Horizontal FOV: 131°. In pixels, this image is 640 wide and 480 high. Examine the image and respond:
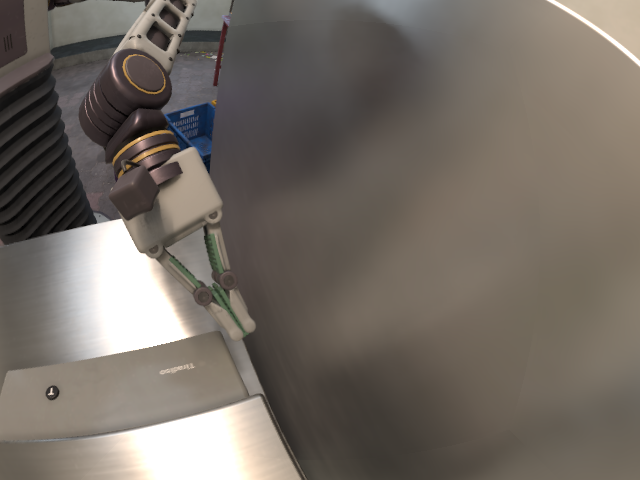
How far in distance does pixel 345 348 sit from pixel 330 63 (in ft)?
0.741

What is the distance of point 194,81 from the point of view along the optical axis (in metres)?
2.395

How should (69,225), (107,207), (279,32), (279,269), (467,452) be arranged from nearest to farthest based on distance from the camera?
(467,452), (279,32), (279,269), (69,225), (107,207)

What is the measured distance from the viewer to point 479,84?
0.092m

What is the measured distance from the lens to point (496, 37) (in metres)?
0.077

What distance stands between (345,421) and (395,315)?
0.172 metres

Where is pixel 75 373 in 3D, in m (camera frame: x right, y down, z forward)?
(-0.258, 0.141, 0.191)

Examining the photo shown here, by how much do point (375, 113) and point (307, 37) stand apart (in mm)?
109

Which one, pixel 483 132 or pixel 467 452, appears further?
pixel 467 452

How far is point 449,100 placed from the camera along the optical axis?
107 millimetres

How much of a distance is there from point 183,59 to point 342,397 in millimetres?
3826

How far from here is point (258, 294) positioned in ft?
1.406

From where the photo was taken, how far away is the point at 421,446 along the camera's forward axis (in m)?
0.158

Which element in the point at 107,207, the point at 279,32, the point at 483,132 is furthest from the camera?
the point at 107,207

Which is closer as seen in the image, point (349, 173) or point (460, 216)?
point (460, 216)

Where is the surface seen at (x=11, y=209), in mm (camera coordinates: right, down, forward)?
(-705, -70, 355)

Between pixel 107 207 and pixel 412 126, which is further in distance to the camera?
pixel 107 207

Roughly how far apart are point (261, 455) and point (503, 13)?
314mm

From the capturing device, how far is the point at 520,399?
3.71 inches

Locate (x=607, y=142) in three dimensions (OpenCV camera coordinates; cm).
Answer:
(9.6, -3.3, 5.4)

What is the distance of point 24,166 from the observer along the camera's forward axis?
35.3 cm

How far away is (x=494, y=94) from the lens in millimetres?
88

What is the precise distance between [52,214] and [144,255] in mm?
492
